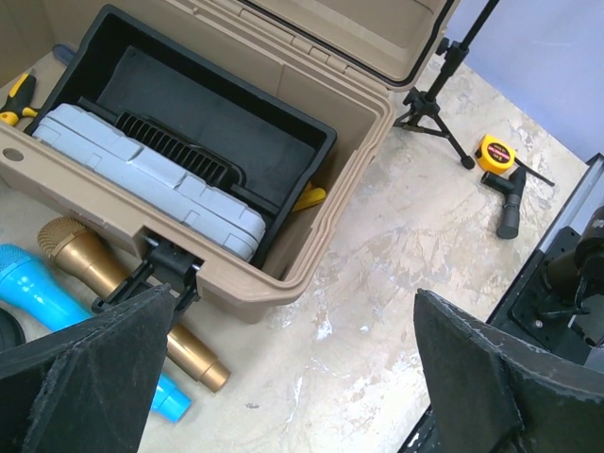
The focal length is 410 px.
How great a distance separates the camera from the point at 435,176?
596mm

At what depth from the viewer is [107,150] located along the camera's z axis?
0.327 m

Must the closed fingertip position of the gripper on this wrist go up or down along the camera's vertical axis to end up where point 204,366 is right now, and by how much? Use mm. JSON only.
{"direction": "down", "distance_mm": 107}

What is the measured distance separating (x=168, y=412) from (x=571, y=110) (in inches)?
30.00

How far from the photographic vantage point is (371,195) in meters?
0.555

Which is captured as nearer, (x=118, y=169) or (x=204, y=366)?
(x=118, y=169)

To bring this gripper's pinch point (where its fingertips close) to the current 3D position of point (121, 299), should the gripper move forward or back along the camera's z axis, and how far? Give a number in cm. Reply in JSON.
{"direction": "forward", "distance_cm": 14.3}

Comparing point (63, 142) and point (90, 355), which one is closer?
point (90, 355)

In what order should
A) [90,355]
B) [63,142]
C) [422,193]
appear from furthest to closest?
[422,193], [63,142], [90,355]

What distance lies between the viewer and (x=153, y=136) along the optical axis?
421 millimetres

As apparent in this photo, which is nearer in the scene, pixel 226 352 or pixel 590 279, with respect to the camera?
pixel 226 352

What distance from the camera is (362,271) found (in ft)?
1.638

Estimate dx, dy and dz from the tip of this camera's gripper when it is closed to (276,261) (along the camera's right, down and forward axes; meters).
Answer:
(-0.026, 0.016, 0.326)

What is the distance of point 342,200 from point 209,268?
0.381 ft

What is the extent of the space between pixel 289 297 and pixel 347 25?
0.280 m

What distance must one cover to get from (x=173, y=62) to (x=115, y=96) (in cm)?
7.9

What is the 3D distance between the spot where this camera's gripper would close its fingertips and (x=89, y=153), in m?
0.254

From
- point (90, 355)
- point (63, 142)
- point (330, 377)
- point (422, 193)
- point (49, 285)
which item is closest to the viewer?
point (90, 355)

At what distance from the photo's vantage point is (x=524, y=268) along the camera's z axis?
55.6 cm

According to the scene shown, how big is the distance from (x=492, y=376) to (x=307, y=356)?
1.229 feet

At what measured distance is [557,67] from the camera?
661 millimetres

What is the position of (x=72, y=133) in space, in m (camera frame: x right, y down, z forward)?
(-0.181, -0.073, 0.325)

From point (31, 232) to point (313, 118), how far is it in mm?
324

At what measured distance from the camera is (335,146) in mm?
456

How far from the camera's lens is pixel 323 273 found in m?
0.487

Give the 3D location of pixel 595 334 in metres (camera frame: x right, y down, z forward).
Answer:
(0.381, 0.140, 0.506)

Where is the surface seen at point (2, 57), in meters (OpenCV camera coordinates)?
(-0.343, -0.194, 0.472)
